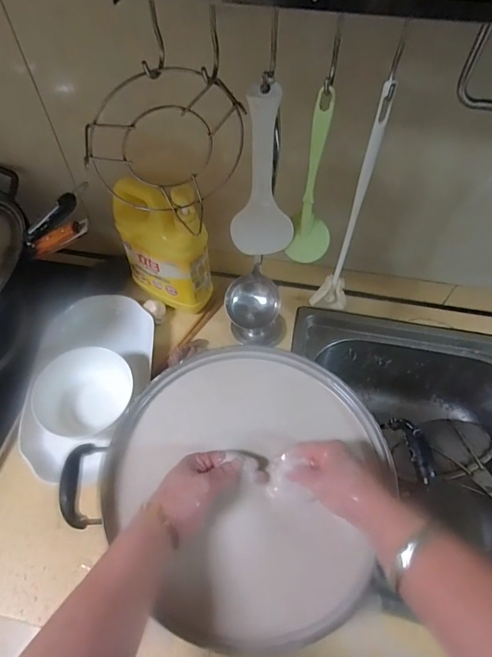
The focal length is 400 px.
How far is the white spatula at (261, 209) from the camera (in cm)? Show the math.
Edge pixels: (257, 85), (256, 256)
True size parallel to the image plane ≈ 16.5 cm
Size in pixels = sqrt((257 - 256)^2 + (256 - 85)^2) = 171 px
Distance from the camera = focal length * true size / size in pixels = 400 * 16.5 / 171 = 38.6 cm
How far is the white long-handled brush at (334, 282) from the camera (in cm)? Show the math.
Edge pixels: (396, 80), (318, 307)
True size parallel to the image plane ≈ 25.0 cm
Size in pixels = sqrt((396 - 318)^2 + (307 - 80)^2) = 240 px
Distance from the camera = focal length * true size / size in pixels = 400 * 25.0 / 240 = 41.7 cm
